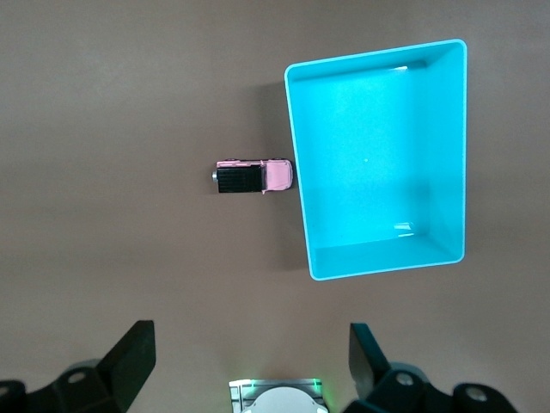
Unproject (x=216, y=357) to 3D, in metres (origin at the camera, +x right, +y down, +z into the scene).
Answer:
(-0.123, 0.305, 0.675)

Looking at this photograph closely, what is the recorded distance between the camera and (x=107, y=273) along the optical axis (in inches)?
24.60

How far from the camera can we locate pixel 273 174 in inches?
21.27

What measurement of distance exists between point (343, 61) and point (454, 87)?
15.4 centimetres

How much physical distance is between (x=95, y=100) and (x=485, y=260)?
740mm

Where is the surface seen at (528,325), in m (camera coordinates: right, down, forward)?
(0.495, 0.232, 0.649)

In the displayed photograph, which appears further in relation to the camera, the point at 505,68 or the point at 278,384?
the point at 278,384

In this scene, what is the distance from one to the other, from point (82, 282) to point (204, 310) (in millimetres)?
240

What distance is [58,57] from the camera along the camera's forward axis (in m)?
0.523

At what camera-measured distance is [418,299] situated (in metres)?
0.636

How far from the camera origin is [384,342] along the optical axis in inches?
26.07

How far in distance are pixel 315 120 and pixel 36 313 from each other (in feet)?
2.137

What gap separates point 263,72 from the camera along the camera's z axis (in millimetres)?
528

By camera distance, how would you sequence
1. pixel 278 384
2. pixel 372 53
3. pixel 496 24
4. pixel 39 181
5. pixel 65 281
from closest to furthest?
pixel 372 53, pixel 496 24, pixel 39 181, pixel 65 281, pixel 278 384

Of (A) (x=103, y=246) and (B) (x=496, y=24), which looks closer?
(B) (x=496, y=24)

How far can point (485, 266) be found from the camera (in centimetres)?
61.6

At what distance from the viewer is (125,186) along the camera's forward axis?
0.580 m

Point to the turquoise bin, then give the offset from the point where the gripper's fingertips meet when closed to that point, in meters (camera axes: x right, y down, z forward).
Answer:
[378, 163], offset (0.185, -0.135, 0.405)

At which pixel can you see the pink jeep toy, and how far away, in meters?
[254, 175], 0.529 meters
